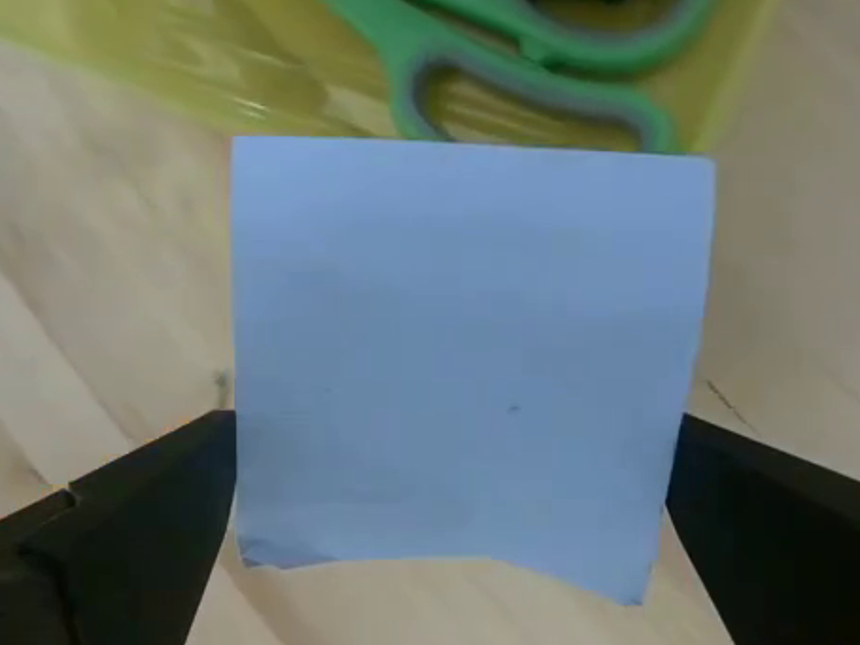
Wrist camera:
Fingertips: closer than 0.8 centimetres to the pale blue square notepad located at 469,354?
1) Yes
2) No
2) No
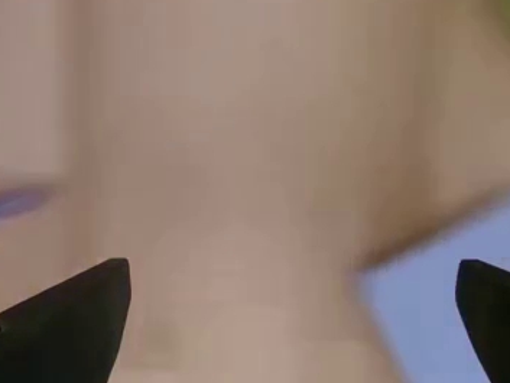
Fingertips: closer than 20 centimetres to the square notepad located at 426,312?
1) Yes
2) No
1) Yes
